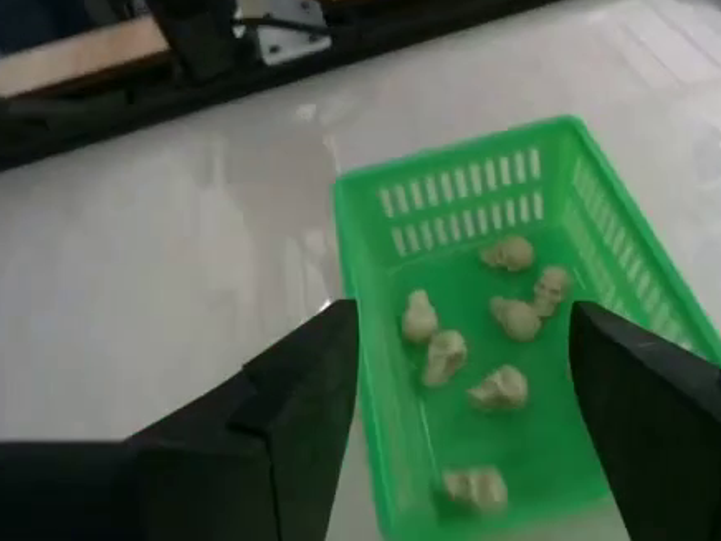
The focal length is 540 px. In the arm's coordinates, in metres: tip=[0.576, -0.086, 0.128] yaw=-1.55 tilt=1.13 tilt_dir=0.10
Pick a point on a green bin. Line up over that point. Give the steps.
Green bin: at (528, 194)
Going straight down, the gripper lands at: (510, 511)
Gap right in the image ≈ 0.024 m
Gap up in the image ≈ 0.133 m
Image right, in the arm's axes = (cos(yaw), sin(yaw)) = (cos(-1.55), sin(-1.55)) = (0.021, -1.000)
Image up, in the arm's axes = (-sin(yaw), cos(yaw)) = (1.000, 0.021)
Move = gap right × image right + gap up × image up = 0.024 × (0.021, -1.000) + 0.133 × (1.000, 0.021) = (0.134, -0.021) m
New position = tip + move = (0.576, -0.086) + (0.134, -0.021) = (0.710, -0.107) m
Distance to move = √(0.134² + (-0.021)²) = 0.136 m
Lined up before the move (within 0.02 m)? 0.136 ≥ 0.02, so no
